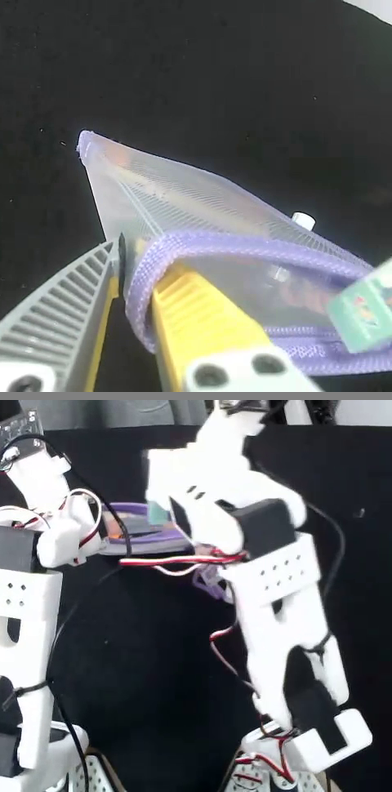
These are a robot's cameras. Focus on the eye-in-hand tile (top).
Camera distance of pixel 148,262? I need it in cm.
It's about 11.2 cm away.
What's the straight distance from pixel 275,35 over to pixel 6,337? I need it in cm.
About 38.1 cm apart.
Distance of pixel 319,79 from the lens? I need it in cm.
It's roughly 39.8 cm from the lens.
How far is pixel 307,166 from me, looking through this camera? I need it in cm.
Approximately 37.7 cm.
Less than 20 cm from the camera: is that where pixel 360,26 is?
no
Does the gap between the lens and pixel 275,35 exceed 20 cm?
yes
